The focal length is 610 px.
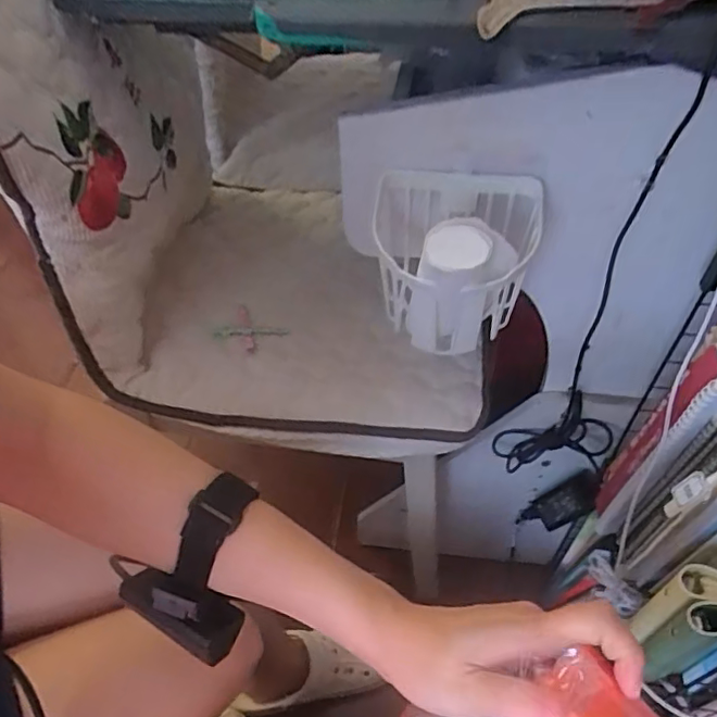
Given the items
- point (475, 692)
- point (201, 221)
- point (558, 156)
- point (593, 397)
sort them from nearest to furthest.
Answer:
point (475, 692) → point (558, 156) → point (593, 397) → point (201, 221)

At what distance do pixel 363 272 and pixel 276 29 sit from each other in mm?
322

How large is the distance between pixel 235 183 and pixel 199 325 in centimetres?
28.4

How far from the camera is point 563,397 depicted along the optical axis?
2.357 feet

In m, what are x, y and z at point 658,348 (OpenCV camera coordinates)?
(0.304, -0.003, 0.628)

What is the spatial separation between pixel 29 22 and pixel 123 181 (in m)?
0.12

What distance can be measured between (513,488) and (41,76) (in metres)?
0.68

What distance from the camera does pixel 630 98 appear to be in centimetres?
50.8

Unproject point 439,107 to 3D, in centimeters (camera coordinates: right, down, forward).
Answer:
(6.4, -18.3, 52.7)

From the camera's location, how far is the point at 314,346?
70.4 cm

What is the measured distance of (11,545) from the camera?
17.40 inches

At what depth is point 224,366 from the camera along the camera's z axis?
2.252 ft

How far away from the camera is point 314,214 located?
879 mm

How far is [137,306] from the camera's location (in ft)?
2.29

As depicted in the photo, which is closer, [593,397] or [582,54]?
[582,54]

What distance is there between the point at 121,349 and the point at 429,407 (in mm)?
332

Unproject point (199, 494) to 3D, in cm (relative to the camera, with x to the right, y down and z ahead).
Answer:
(-8.4, 7.5, 31.8)

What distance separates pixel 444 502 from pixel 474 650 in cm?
61.0

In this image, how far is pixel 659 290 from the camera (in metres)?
0.59

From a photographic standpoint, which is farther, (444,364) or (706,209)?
(444,364)

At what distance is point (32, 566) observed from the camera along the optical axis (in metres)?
0.44

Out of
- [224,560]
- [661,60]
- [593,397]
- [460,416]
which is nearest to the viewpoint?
[224,560]

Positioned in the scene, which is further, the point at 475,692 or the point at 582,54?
the point at 582,54
